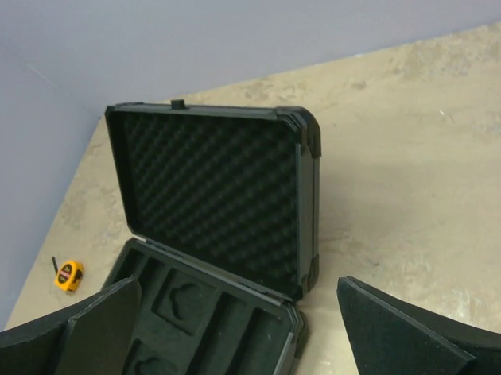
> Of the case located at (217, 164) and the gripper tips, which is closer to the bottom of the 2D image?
The gripper tips.
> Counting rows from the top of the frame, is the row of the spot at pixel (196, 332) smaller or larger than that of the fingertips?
Larger.
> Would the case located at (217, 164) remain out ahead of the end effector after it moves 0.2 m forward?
Yes.
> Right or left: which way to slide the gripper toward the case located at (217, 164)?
Left.
